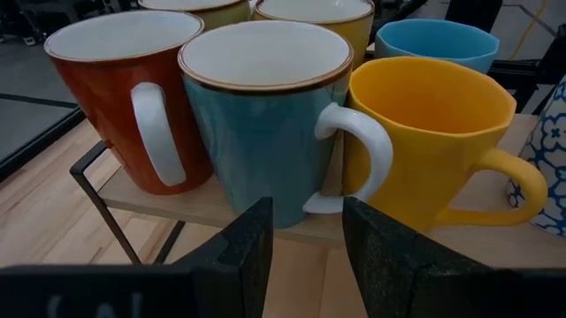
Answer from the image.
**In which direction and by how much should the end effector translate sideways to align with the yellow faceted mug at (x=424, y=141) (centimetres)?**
5.4 centimetres right

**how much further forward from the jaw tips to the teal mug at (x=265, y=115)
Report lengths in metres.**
approximately 0.035 metres

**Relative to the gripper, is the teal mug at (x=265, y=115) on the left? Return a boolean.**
true

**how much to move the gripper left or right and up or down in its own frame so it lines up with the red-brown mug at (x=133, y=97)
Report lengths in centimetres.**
9.1 centimetres left, then 3.6 centimetres up

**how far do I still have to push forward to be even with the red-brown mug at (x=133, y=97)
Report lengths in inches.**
approximately 2.2 inches

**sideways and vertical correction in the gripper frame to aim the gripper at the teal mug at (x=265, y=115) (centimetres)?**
1.9 centimetres left, then 3.0 centimetres up

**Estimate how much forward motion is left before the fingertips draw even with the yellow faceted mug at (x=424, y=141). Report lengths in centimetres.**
approximately 3.0 centimetres

